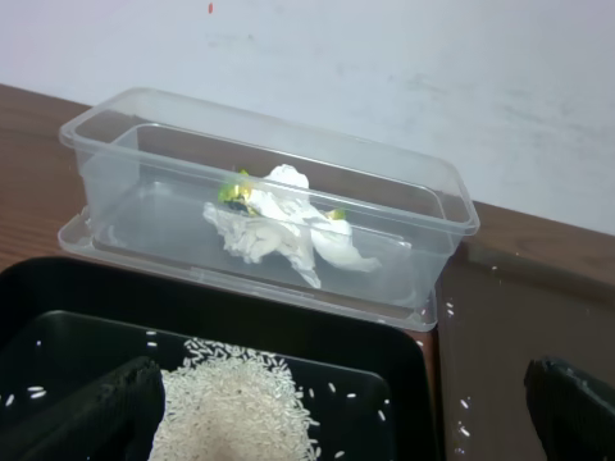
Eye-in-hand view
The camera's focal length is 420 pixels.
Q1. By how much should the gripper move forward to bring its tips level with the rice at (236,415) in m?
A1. Approx. 0.101 m

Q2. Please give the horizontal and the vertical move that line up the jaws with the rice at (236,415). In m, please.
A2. 0.062 m to the left and 0.133 m down

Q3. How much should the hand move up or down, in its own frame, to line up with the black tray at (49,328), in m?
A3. 0.104 m down

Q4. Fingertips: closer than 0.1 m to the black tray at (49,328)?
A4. Nope

